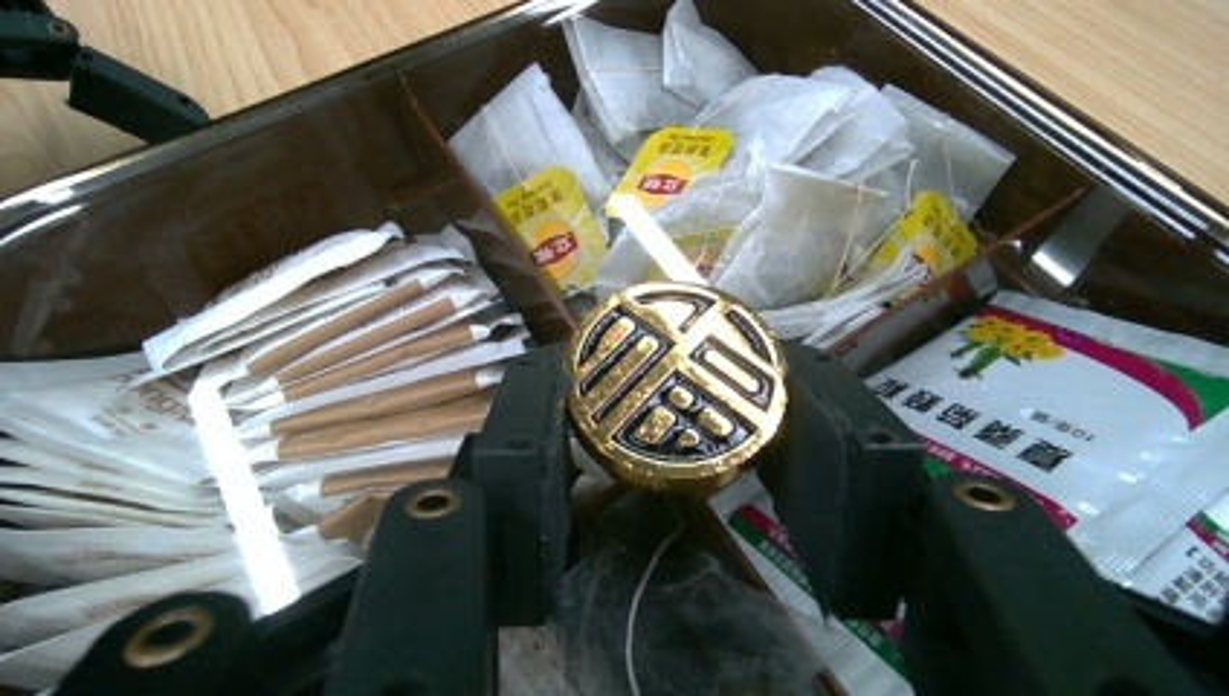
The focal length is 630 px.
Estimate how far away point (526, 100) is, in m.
0.17
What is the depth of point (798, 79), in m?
0.17
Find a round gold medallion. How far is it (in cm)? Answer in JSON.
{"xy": [676, 361], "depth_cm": 9.4}
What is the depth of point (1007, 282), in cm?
16.7
